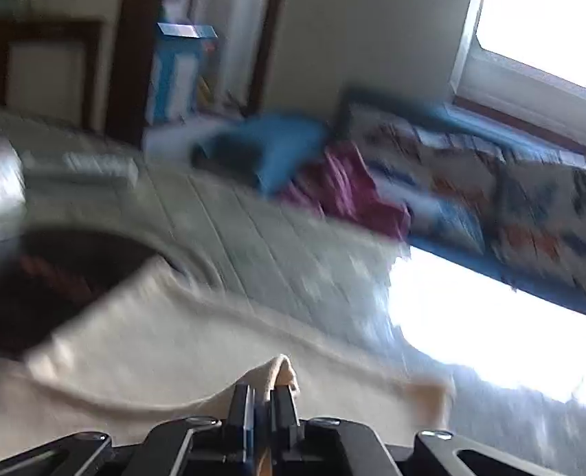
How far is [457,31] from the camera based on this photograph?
6.192 ft

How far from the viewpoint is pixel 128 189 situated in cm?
64.0

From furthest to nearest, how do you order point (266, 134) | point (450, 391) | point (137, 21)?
1. point (137, 21)
2. point (266, 134)
3. point (450, 391)

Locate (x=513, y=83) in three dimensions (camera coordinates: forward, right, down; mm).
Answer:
(2390, 1141, -808)

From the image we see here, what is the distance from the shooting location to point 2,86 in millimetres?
2591

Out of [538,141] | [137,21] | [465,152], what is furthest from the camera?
[137,21]

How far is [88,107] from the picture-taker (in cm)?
253.9

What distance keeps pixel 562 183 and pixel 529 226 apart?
0.683 ft

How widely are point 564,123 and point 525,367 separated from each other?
2336mm

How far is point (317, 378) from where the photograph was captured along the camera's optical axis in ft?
1.23

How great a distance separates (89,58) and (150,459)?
2767 mm

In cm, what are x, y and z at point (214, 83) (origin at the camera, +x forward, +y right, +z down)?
(441.6, -68.5, -139.2)

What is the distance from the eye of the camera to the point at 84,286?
0.43 m

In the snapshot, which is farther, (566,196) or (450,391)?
(566,196)

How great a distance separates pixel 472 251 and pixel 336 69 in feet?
3.15

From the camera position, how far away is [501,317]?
0.55 meters

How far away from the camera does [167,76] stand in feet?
10.79

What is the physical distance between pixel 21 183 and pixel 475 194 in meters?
1.60

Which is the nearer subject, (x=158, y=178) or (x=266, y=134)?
(x=158, y=178)

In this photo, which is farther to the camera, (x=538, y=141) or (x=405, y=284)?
(x=538, y=141)

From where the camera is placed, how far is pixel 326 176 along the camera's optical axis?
5.332ft

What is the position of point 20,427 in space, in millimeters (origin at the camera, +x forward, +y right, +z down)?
(257, -161, 111)

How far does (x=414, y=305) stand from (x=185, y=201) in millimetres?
312
